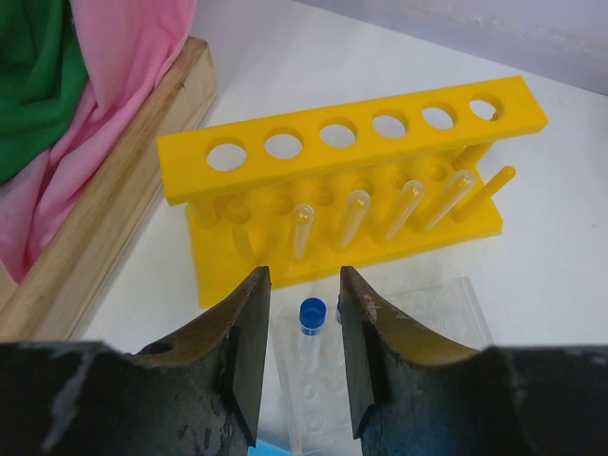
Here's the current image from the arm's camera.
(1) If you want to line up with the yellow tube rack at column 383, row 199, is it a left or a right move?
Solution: Right, I think.
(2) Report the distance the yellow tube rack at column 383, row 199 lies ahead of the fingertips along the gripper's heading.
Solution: That'd be 0.116 m.
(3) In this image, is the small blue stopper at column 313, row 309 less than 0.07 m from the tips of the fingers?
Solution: yes
